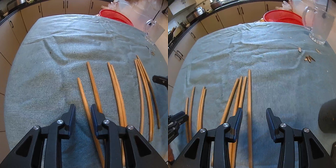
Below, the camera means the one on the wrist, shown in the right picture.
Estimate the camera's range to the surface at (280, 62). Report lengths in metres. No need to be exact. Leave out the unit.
0.18

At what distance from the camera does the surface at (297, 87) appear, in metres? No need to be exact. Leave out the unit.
0.15

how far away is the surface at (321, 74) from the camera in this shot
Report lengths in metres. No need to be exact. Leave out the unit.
0.15

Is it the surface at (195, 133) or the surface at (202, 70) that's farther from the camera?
surface at (202, 70)

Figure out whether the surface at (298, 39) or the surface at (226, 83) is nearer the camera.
surface at (226, 83)

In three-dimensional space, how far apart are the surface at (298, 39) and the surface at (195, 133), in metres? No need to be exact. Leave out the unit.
0.43

